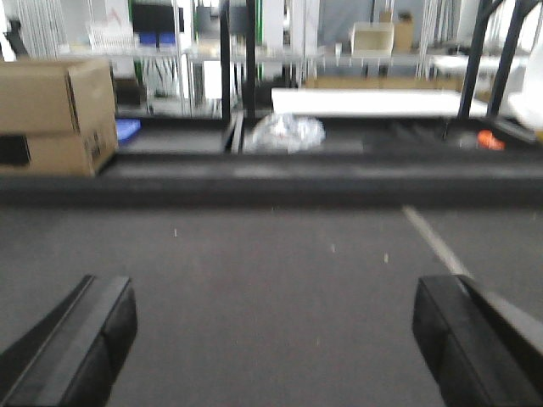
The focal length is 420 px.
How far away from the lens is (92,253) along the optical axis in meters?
0.755

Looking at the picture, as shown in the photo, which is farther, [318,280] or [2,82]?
[2,82]

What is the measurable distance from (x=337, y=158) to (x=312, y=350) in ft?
2.397

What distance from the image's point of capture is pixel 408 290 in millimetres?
664

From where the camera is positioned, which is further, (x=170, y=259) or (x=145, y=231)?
(x=145, y=231)

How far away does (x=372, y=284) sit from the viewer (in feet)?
2.217

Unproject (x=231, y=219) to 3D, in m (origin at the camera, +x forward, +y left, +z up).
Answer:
(0.875, 0.084, -0.059)

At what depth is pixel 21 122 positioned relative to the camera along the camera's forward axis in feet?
2.848

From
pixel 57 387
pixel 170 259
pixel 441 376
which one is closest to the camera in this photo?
pixel 57 387

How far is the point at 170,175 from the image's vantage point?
0.902m

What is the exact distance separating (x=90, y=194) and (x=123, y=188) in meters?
0.075

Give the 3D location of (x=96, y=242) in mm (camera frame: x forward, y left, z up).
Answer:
(787, 328, -96)

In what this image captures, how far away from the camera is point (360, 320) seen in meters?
0.600

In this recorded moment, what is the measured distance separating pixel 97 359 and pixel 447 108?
86.07 inches

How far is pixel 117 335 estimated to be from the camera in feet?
0.323

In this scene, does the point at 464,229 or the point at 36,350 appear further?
the point at 464,229

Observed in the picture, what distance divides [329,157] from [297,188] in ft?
1.067

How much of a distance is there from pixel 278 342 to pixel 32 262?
18.12 inches

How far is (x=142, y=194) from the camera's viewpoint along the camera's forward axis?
91.1 cm

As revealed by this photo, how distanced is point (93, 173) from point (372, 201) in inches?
25.57

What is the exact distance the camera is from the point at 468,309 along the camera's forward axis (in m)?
0.095

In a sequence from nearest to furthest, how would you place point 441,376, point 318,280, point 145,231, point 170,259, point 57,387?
point 57,387, point 441,376, point 318,280, point 170,259, point 145,231

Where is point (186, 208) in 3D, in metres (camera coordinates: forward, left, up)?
(0.924, 0.188, -0.038)
